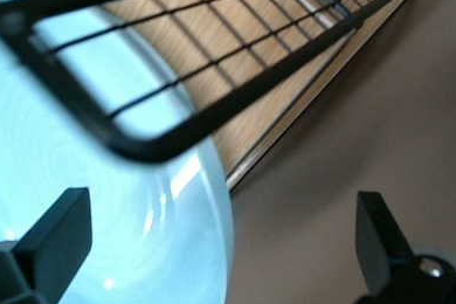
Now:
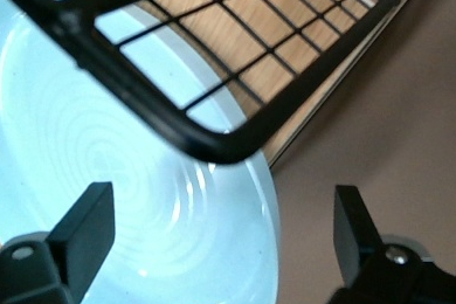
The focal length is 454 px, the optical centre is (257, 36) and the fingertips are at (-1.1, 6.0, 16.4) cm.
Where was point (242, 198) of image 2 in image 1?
[197, 208]
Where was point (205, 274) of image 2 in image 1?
[159, 283]
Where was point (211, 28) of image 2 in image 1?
[162, 36]
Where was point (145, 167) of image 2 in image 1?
[106, 171]
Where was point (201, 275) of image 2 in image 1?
[156, 284]
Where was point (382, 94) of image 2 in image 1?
[354, 115]
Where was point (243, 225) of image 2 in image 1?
[198, 234]
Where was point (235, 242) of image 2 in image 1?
[189, 252]
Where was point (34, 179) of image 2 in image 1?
out of view
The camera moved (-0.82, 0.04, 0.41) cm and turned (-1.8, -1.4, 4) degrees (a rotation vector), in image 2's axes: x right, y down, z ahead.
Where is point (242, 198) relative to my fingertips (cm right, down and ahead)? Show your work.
Same point in image 1: (197, 208)
Lens distortion: small
Corrected for the turn = (197, 208) rotated by (1.8, 1.4, -4) degrees = (220, 195)
Disparity in x = 220 - 242 = -22 px
Pixels from centre = 220 - 257 = -37 px
Depth = (focal length * move right - pixels from centre * move ahead) / disparity = (454 * (-0.82) - (-37) * 0.41) / (-22) = (-372.28 - (-15.17)) / (-22) = -357.11 / (-22) = 16.2 cm
Right of the camera = (x - centre x) * depth / focal length = (242 - 257) * 16.2 / 454 = -0.5 cm
Down from the camera = (y - centre y) * depth / focal length = (198 - 36) * 16.2 / 454 = 5.8 cm
Offset = (right, down, depth) - fingertips = (-0.5, 5.8, 16.2) - (-1.1, 6.0, 16.4) = (0.6, -0.2, -0.2) cm
Would closing now pinch that exact spot? yes
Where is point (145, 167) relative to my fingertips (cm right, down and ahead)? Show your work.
Same point in image 1: (106, 171)
Lens distortion: small, but the parallax is too slight for a reliable depth
Estimated depth: about 19.5 cm
Right of the camera = (x - centre x) * depth / focal length = (145 - 257) * 19.5 / 454 = -4.8 cm
Down from the camera = (y - centre y) * depth / focal length = (167 - 36) * 19.5 / 454 = 5.6 cm
Offset = (right, down, depth) - fingertips = (-4.8, 5.6, 19.5) - (-1.1, 6.0, 16.4) = (-3.7, -0.4, 3.1) cm
Would closing now pinch that exact spot? no
